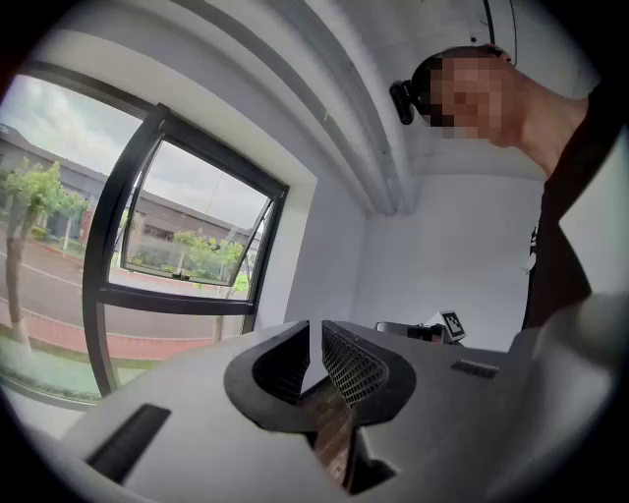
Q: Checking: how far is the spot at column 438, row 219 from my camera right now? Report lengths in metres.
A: 1.209 metres.
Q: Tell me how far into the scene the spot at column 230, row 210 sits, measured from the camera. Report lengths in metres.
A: 0.902 metres.
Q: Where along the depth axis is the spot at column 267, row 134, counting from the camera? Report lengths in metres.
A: 0.567 metres.
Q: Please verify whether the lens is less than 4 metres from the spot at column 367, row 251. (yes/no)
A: Yes.
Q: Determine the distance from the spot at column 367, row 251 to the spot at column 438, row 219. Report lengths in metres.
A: 0.818 metres.
